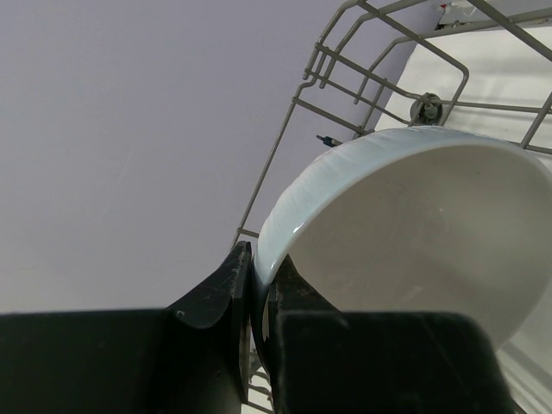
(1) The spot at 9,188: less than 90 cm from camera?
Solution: Yes.
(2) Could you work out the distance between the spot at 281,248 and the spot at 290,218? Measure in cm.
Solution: About 1.0 cm.
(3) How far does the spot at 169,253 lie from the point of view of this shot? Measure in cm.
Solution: About 53.2 cm.
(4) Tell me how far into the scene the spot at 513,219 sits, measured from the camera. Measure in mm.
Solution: About 134 mm.
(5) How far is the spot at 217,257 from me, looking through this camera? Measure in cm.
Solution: About 55.2 cm.
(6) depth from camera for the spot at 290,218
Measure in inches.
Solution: About 4.1 in.
